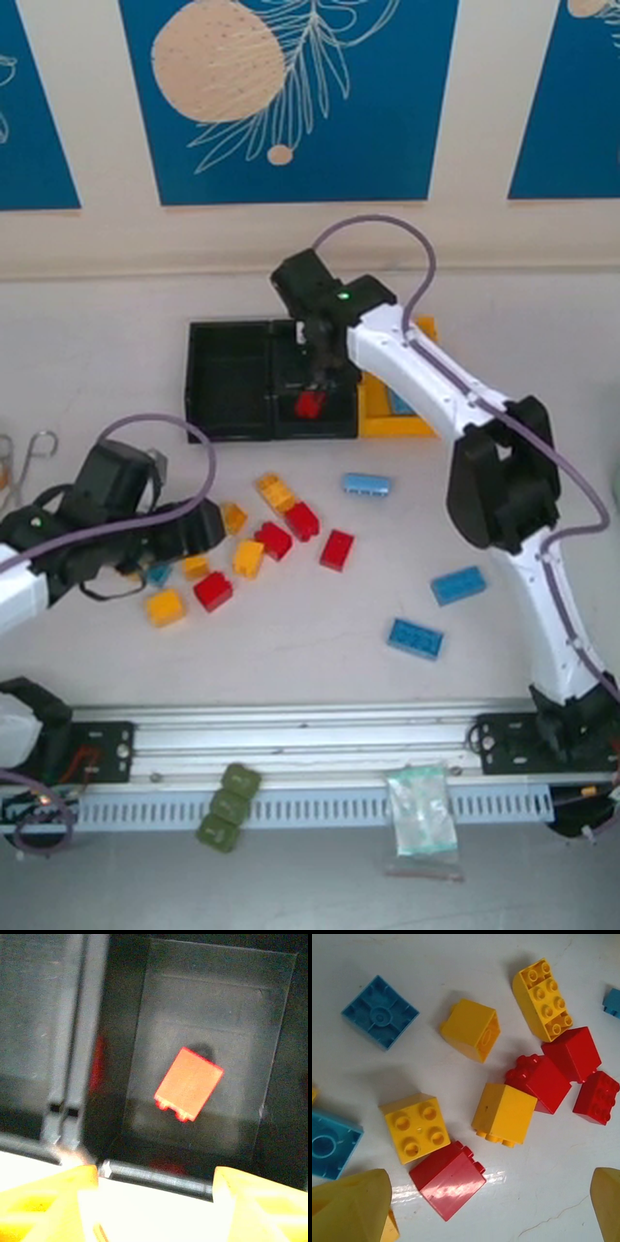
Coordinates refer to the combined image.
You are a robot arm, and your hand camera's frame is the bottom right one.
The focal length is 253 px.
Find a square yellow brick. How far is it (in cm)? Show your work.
Pixel: (413, 1126)
Edges: (391, 1135), (442, 1116)
Size in pixels = √((442 - 391)² + (1135 - 1116)²) = 54 px
Physical size ≈ 3.1 cm
Depth = focal length × physical size / size in pixels = 253 × 3.1 / 54 = 14.5 cm
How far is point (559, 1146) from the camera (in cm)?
25.4
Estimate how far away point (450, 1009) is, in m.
0.188
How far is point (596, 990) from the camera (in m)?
0.267
